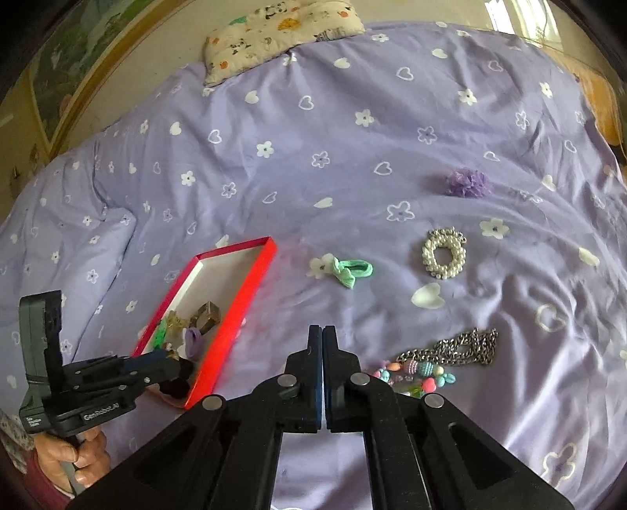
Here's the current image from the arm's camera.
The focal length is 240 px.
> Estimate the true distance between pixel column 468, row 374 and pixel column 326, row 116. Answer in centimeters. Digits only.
55.7
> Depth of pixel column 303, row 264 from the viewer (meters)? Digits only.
0.348
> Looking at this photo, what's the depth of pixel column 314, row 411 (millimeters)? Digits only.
67
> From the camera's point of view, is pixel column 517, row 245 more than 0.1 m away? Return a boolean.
True
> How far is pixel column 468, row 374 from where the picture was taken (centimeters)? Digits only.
16.2
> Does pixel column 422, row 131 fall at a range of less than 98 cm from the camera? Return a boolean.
True
